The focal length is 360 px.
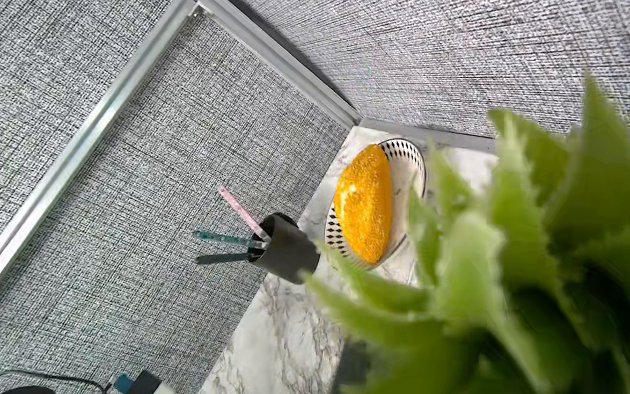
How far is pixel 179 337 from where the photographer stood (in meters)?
0.83

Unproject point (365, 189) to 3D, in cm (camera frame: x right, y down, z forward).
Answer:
(7.4, -1.2, 50.8)

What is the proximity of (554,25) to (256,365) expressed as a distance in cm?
64.1

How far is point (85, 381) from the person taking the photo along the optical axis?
2.565 feet

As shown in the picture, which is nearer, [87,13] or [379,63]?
[379,63]

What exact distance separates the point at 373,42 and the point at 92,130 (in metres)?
0.49

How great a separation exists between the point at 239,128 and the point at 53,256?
1.196ft

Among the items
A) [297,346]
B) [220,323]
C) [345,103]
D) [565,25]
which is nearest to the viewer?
[565,25]

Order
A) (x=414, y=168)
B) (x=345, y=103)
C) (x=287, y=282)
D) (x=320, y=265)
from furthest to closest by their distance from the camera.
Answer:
(x=345, y=103)
(x=287, y=282)
(x=320, y=265)
(x=414, y=168)

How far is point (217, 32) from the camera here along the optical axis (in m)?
0.70

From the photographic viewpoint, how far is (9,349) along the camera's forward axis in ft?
2.37

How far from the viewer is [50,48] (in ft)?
2.06

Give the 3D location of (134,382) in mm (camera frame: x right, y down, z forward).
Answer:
(-198, 192, 482)

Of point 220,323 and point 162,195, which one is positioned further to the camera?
point 220,323

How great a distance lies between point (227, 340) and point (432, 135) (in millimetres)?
610

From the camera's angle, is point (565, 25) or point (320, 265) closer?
point (565, 25)

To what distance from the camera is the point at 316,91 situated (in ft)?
2.56

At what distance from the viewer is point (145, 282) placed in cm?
78.2

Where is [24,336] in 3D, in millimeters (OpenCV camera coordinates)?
(-473, 207, 726)

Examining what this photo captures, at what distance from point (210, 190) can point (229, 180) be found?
4.1 cm

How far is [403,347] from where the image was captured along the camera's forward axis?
0.235 ft

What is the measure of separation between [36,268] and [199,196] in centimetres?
26.5

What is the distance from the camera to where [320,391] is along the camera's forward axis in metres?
0.52
